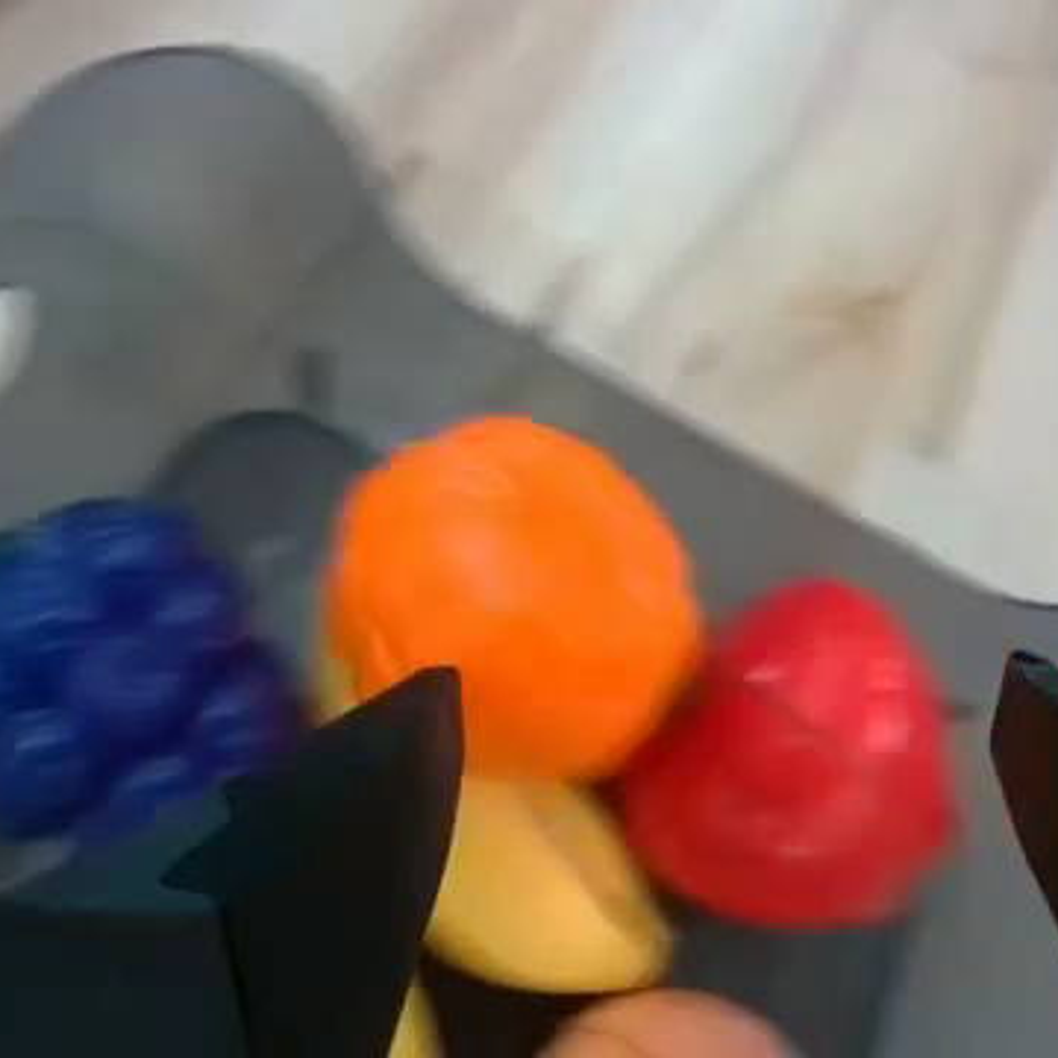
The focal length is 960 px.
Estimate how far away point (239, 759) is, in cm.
13.2
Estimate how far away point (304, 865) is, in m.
0.068
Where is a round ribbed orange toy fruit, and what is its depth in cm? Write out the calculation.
Location: (512, 568)
Edge pixels: (354, 490), (671, 699)
Size in the image = √((671 - 354)² + (699 - 490)²) = 380 px
True size ≈ 5.5 cm
Depth = focal length × true size / size in the image = 960 × 5.5 / 380 = 13.9 cm
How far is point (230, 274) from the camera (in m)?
0.151
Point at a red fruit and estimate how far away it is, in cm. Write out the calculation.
Location: (786, 792)
Edge pixels: (717, 912), (905, 636)
Size in the image = √((905 - 717)² + (912 - 636)²) = 334 px
True size ≈ 5.4 cm
Depth = focal length × true size / size in the image = 960 × 5.4 / 334 = 15.5 cm
